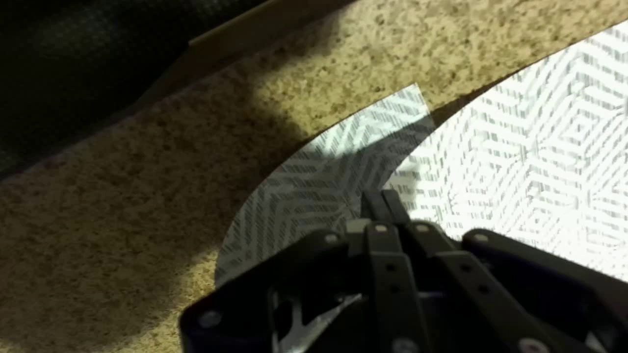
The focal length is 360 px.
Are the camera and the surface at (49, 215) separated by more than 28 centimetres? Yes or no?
no
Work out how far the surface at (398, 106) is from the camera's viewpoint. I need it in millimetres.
The camera is 197 millimetres from the surface at (398, 106).
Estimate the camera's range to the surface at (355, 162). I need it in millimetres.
195 millimetres, roughly.
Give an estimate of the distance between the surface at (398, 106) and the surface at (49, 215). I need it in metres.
I'd say 0.211 metres.
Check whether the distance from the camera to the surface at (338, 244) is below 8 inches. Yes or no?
yes
